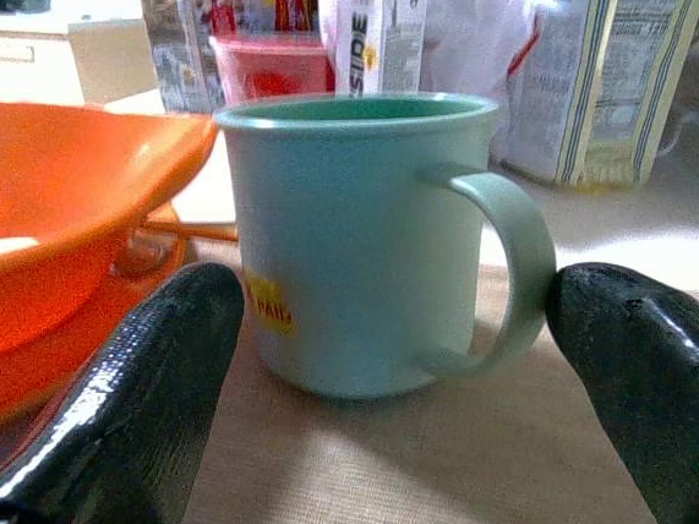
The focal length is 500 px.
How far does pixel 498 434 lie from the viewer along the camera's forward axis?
5.44 inches

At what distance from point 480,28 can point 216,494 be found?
26.3 cm

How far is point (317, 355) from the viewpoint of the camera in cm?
13.7

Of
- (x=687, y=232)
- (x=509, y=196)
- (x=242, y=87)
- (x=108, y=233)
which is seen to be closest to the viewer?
(x=509, y=196)

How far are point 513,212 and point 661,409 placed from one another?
46 mm

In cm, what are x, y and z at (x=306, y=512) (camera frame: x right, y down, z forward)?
(-1.0, 5.9, 11.9)

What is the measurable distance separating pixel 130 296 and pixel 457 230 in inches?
4.62

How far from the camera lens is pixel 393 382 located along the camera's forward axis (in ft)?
0.455

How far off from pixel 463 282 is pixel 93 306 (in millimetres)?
121

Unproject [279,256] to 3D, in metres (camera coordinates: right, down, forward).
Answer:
(-0.018, -0.002, 0.129)

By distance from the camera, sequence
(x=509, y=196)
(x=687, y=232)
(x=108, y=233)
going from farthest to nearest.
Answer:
(x=687, y=232)
(x=108, y=233)
(x=509, y=196)

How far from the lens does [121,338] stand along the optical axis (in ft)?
0.226

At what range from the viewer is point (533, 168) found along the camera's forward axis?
0.313m

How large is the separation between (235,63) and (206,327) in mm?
284

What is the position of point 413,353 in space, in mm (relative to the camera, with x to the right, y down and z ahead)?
(17, 25, 136)

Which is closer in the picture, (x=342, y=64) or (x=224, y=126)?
(x=224, y=126)

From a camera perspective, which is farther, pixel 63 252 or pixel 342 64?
pixel 342 64

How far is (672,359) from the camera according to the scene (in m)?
0.067

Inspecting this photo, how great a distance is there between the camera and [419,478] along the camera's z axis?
0.415ft

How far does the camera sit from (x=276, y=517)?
0.386 ft

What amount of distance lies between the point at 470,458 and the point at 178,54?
42.0cm

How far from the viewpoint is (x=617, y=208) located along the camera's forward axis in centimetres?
28.7

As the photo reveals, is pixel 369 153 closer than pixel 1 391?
Yes
